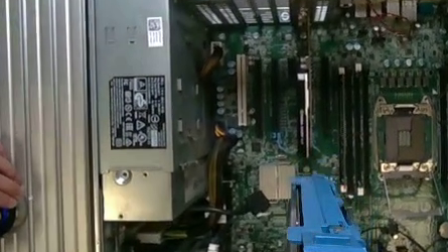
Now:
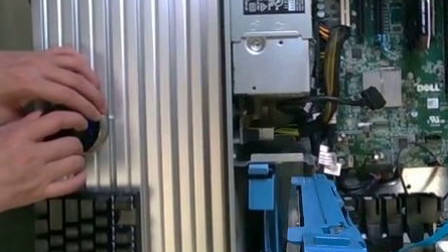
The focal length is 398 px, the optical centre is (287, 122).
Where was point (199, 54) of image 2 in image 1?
hidden
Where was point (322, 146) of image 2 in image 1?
[211, 245]
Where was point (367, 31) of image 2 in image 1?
[266, 126]
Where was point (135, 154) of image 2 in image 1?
[53, 235]
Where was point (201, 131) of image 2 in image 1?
hidden
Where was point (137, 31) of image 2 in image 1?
[54, 119]
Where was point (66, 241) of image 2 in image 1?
out of view
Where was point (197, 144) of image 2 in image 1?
hidden
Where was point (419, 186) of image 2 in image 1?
out of view
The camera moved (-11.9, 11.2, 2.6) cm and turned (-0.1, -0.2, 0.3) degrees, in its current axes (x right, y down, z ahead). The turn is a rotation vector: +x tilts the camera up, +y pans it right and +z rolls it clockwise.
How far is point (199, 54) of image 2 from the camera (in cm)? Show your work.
In image 1: hidden, so can't triangulate
Depth by eye ≈ 49.7 cm
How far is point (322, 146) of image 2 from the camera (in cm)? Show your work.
In image 1: (211, 245)
Lens distortion: small
Corrected for the turn = (211, 245) rotated by (0.1, 0.2, -0.3) degrees = (213, 245)
Shift in x = 213 − 322 = -109 px
Pixels from centre = 213 − 287 = -74 px
Depth = (focal length × move right − pixels from centre × move ahead) / shift = (398 × (-11.9) − (-74) × 2.6) / (-109) = (-4736.2 − (-192.4)) / (-109) = -4543.8 / (-109) = 41.7 cm
